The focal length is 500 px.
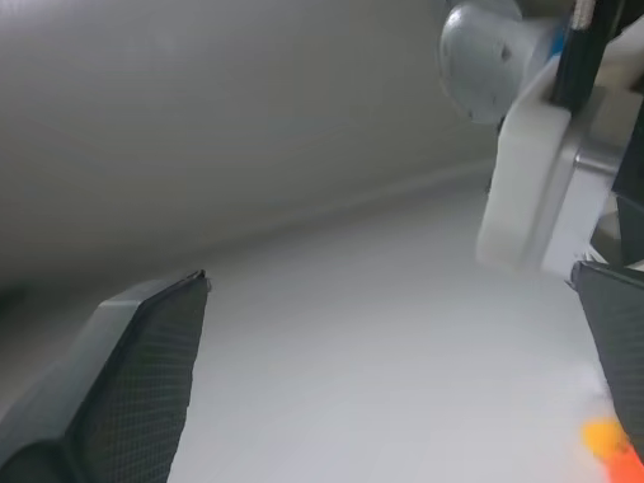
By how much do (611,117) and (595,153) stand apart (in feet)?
0.039

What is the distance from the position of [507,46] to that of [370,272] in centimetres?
65.7

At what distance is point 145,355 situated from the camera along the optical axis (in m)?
0.072

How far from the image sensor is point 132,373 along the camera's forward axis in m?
0.068

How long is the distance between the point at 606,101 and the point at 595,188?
0.078ft

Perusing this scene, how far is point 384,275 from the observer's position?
0.840 metres

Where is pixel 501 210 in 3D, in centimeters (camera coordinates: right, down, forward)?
(4.9, -0.8, 13.3)

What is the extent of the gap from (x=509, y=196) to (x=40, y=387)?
0.110 m

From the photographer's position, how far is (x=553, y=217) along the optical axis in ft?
0.414

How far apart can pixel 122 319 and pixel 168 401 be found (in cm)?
1.5

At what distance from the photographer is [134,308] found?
7.8 cm

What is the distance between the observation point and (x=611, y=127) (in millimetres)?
119

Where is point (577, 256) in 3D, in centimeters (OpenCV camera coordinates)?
(6.8, 0.4, 12.8)

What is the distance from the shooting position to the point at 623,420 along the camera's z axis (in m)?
0.086

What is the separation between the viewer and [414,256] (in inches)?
33.54

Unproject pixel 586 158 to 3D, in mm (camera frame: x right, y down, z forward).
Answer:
(64, -20, 118)

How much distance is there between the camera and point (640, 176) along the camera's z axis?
130mm

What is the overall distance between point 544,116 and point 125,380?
0.110 metres
